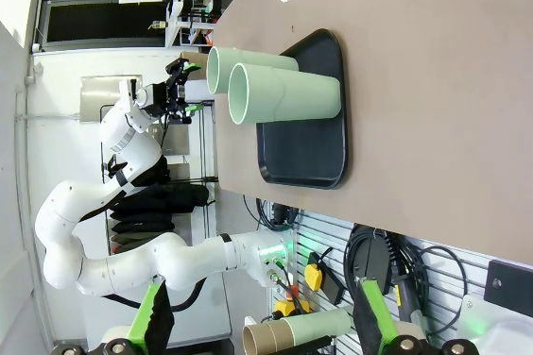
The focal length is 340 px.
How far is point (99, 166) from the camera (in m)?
3.816
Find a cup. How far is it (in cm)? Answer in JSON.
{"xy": [266, 94], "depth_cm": 44.1}
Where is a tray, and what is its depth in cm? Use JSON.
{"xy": [301, 153], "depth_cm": 63.4}
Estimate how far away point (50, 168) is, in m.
3.611
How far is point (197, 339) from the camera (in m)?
4.592
